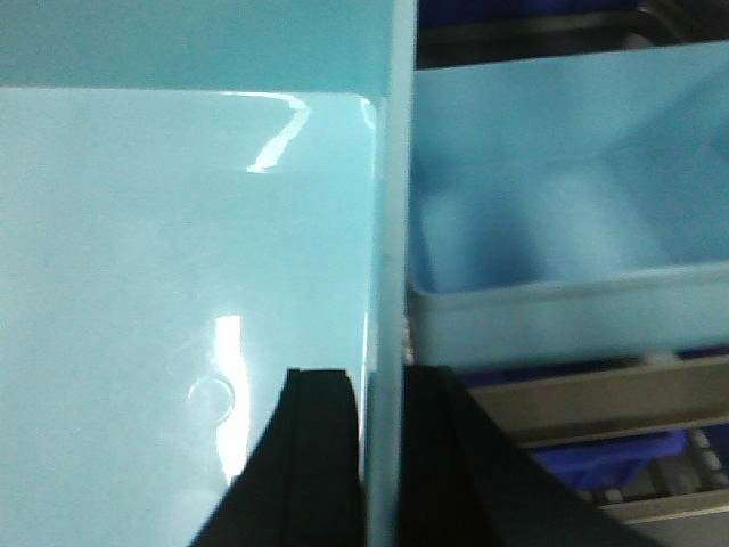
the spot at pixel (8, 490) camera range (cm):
16.8
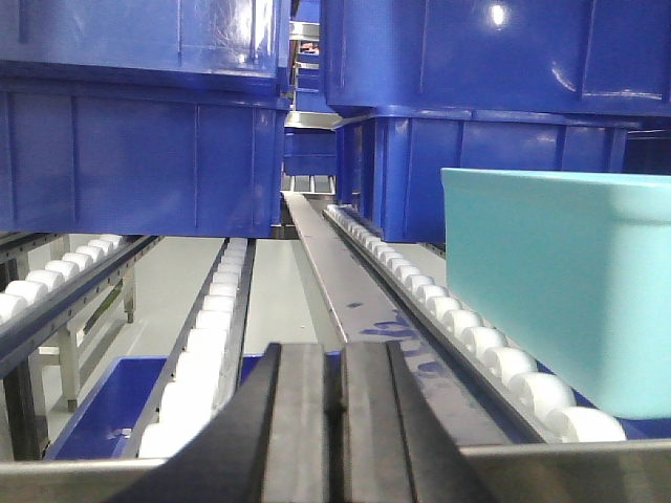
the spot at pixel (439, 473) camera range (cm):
7.0
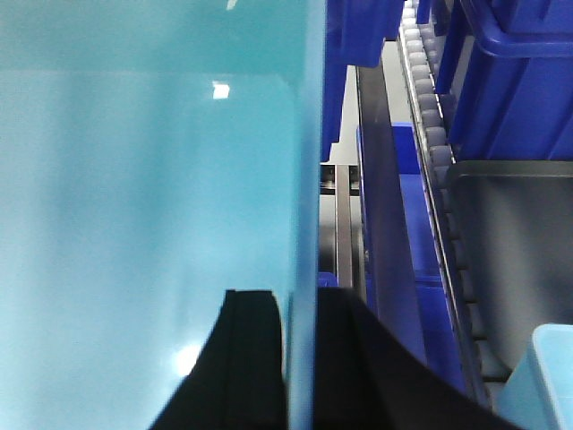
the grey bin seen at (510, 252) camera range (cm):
43.9
